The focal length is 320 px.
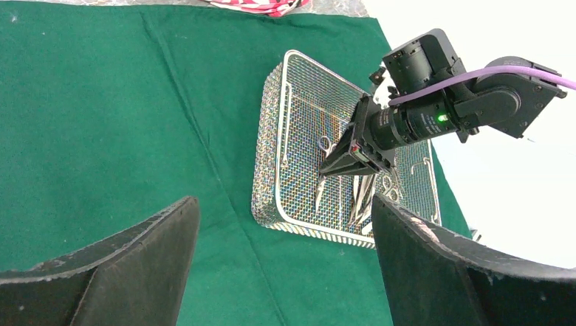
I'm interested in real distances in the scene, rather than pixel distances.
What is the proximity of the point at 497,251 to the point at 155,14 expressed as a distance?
44.9 centimetres

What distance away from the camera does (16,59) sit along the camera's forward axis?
302mm

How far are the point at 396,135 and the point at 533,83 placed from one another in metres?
0.150

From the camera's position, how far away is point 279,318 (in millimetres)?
387

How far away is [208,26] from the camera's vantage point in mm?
453

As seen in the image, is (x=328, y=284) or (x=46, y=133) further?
(x=328, y=284)

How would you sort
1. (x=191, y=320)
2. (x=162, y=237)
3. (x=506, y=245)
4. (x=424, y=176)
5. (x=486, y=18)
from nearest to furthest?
(x=162, y=237) < (x=191, y=320) < (x=424, y=176) < (x=486, y=18) < (x=506, y=245)

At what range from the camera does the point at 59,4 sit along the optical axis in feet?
1.118

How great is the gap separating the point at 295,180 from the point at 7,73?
0.340 metres

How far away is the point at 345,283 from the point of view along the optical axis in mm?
468

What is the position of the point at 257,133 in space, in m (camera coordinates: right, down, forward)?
(-0.043, -0.041, 0.452)

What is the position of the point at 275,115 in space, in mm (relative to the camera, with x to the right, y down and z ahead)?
(-16, -62, 415)

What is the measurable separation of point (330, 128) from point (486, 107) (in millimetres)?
261

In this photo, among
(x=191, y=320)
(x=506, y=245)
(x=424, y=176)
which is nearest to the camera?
(x=191, y=320)

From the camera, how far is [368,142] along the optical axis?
1.379ft

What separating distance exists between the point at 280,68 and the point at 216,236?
237mm

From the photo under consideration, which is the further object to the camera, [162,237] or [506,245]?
[506,245]

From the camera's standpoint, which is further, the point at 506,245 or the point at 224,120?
the point at 506,245

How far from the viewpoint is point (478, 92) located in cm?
32.2

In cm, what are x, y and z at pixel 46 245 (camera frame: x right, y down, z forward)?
(-21.0, 7.2, 27.4)

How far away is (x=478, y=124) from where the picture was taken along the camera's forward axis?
0.334 metres

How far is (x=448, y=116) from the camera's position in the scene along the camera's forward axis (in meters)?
0.354

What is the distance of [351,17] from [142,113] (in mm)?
531
